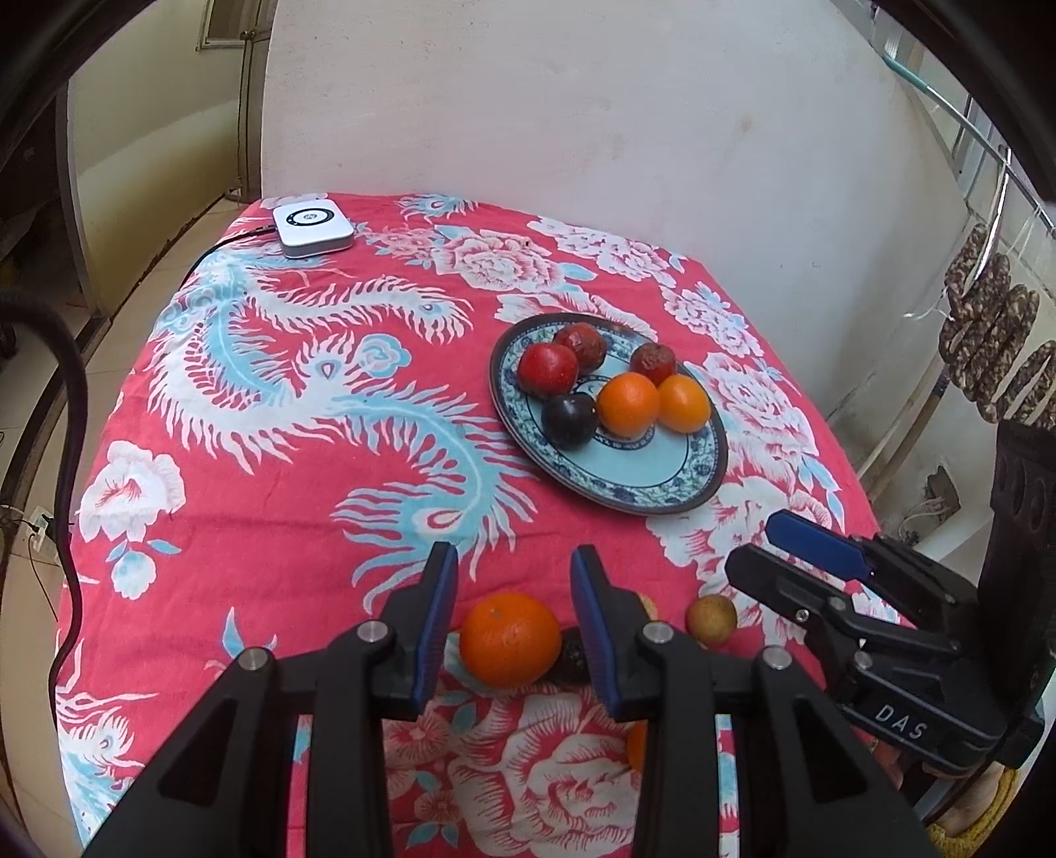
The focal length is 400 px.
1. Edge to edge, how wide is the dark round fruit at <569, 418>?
2.7 centimeters
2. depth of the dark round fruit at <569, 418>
18.7 centimeters
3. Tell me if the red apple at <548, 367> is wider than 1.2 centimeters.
Yes
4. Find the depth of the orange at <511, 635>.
11.6 centimeters
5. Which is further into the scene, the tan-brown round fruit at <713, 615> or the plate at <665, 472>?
The plate
